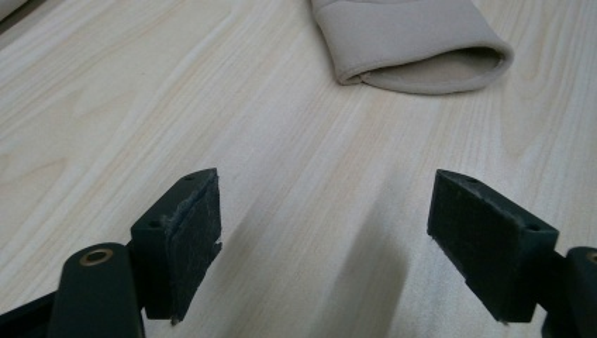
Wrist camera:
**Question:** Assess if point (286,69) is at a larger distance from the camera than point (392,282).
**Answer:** yep

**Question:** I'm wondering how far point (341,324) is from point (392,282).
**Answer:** around 2.4 centimetres

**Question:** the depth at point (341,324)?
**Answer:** around 10.6 centimetres

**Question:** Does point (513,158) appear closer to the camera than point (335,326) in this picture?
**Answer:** nope

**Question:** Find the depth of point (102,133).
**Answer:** around 13.4 centimetres

